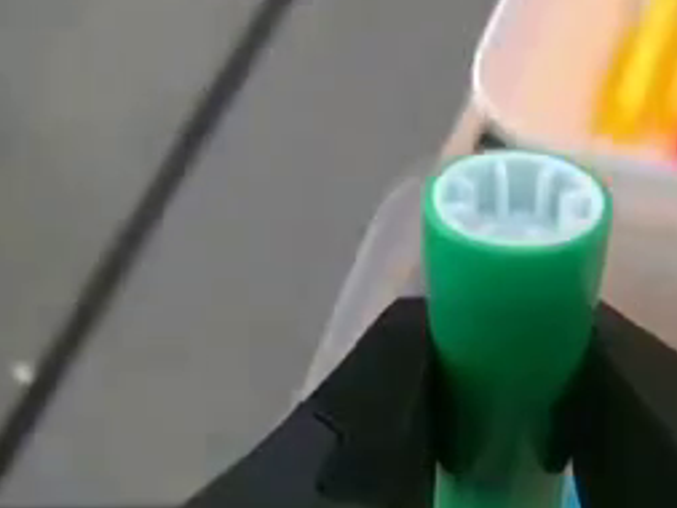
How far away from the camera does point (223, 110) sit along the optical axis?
1571 millimetres

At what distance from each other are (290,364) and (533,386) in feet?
3.953

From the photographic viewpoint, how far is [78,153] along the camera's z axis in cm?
170.1

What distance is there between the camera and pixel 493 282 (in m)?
0.082

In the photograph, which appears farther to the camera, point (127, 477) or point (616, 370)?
point (127, 477)

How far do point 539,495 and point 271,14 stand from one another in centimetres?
161.2

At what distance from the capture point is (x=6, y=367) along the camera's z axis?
1540mm

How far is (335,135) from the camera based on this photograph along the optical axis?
1.427m

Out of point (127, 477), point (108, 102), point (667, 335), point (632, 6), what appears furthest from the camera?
point (108, 102)

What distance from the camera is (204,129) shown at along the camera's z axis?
5.157 ft

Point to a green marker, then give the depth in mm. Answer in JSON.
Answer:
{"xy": [512, 335], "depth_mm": 85}

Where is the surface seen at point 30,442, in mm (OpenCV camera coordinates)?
(-478, 294, 1439)

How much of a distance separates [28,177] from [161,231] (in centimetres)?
39.0

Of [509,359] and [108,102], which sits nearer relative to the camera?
[509,359]

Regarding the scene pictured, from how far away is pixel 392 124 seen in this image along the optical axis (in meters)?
1.382

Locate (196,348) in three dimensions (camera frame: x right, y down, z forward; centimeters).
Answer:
(-21.1, 14.3, 137.0)

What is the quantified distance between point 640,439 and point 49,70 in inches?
76.37

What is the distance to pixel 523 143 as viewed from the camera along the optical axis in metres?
0.196
